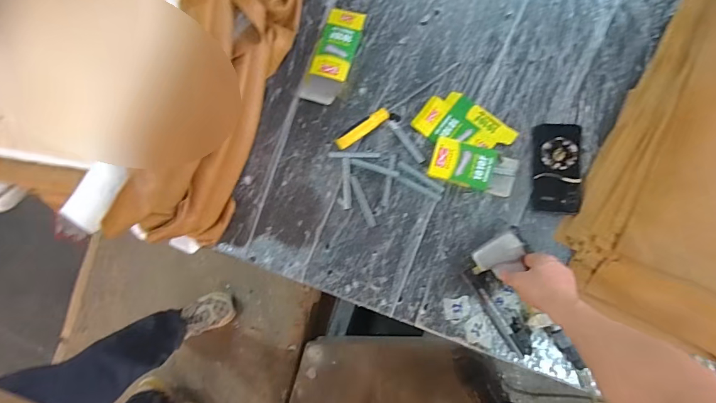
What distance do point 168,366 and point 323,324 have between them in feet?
1.787

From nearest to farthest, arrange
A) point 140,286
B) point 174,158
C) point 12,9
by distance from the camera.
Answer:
point 12,9 → point 174,158 → point 140,286

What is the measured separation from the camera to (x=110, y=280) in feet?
4.689

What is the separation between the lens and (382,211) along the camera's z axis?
767mm

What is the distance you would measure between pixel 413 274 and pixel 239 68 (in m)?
0.503

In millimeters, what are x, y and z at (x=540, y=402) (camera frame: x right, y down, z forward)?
(513, 566, 1113)

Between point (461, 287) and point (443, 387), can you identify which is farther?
point (443, 387)

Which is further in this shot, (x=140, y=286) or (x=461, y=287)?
(x=140, y=286)

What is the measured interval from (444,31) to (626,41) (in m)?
0.334

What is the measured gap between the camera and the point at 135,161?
65.1 centimetres

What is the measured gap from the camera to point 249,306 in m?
1.372

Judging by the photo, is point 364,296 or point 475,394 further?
point 475,394

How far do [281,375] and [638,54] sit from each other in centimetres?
129.3

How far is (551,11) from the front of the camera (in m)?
0.761

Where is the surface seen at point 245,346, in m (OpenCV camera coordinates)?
(-0.391, 0.502, 1.373)

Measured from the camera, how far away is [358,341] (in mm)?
1213

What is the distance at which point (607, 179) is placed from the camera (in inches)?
26.86

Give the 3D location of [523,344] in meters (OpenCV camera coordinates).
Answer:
(0.289, 0.249, 0.690)

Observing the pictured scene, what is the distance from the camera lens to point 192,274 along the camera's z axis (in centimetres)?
142.4

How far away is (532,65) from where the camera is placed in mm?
757

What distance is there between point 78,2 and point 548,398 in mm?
1382

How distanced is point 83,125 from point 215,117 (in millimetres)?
202

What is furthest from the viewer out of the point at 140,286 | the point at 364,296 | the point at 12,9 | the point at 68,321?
the point at 68,321
